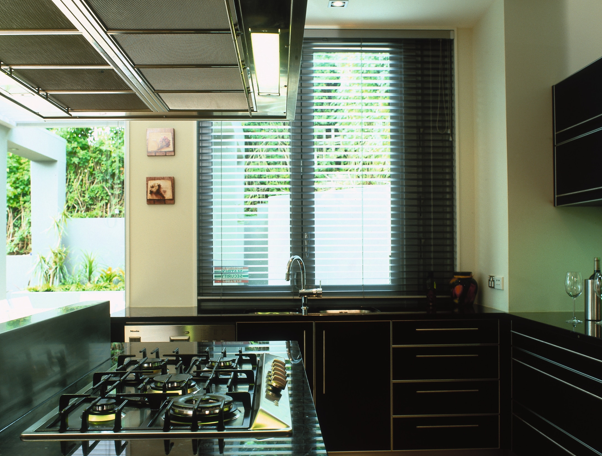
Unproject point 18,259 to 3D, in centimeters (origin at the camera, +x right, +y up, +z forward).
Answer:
(-412, -47, 711)

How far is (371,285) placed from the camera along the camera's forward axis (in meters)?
3.58

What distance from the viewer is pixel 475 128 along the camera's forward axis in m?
3.64

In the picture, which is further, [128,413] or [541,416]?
[541,416]

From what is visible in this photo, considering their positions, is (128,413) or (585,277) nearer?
(128,413)

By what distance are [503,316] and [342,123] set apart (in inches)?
68.6

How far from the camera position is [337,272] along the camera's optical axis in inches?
141

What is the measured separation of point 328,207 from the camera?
3598 millimetres

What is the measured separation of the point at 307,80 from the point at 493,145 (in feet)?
4.59

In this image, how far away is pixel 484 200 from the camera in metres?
3.47

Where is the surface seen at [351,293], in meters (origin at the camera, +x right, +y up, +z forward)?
(0.37, -0.48, 3.55)

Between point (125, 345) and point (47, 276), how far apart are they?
545 cm

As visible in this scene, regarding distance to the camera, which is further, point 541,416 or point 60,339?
point 541,416

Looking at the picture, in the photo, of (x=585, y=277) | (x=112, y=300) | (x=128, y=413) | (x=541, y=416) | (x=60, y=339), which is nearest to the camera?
(x=128, y=413)

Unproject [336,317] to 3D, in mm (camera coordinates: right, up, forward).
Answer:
(218, -551, 2987)

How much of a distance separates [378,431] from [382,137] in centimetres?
204

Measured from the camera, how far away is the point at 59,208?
751 centimetres

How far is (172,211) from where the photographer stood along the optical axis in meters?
3.53

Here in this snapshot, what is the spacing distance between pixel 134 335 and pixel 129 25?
226cm

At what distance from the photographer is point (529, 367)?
108 inches

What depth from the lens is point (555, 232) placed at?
124 inches

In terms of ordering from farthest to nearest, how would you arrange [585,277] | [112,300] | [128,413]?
[112,300], [585,277], [128,413]

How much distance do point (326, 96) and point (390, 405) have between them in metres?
2.19
